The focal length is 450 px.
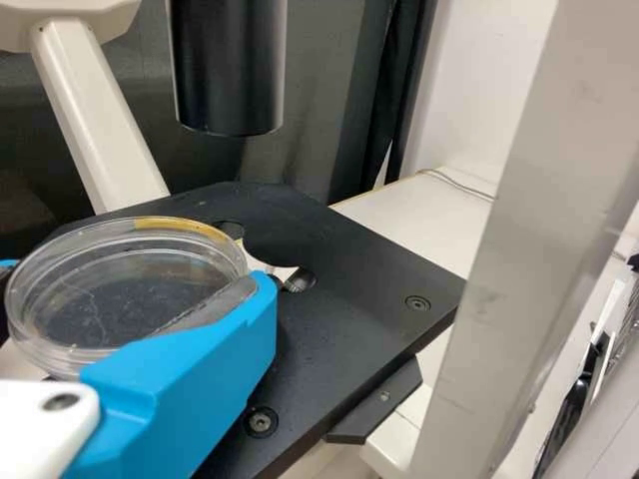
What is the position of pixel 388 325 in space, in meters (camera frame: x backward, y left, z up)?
(-0.202, -0.031, -0.039)

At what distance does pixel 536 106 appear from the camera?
0.087m

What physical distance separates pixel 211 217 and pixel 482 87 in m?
0.777

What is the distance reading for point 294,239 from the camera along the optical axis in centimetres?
25.7

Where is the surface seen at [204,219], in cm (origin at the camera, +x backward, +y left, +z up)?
(-26.7, 6.8, 1.2)

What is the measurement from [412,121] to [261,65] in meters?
0.908

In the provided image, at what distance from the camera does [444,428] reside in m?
0.136

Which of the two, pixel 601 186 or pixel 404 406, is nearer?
pixel 601 186

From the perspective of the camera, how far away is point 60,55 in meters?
0.278

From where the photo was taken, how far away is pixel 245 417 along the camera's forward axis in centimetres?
15.5

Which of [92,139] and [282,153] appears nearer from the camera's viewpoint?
[92,139]

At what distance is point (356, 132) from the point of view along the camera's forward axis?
1025mm

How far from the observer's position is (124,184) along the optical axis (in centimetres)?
28.3

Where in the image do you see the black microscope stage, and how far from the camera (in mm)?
(349, 270), 235 mm

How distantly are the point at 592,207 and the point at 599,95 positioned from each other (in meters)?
0.021

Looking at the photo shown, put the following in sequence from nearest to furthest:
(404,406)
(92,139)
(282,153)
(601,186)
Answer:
(601,186), (404,406), (92,139), (282,153)

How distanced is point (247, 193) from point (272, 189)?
0.018 m

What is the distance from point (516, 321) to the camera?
0.353 ft
